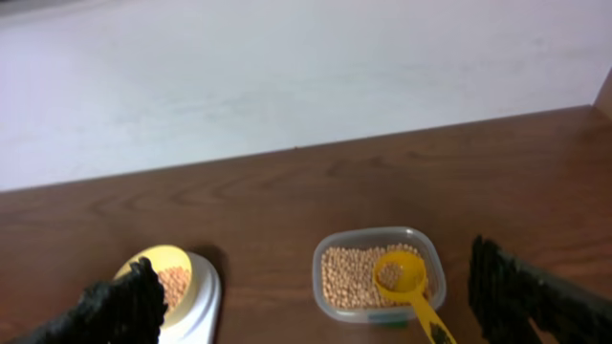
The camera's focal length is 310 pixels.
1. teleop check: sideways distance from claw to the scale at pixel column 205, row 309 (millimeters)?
Left by 139 millimeters
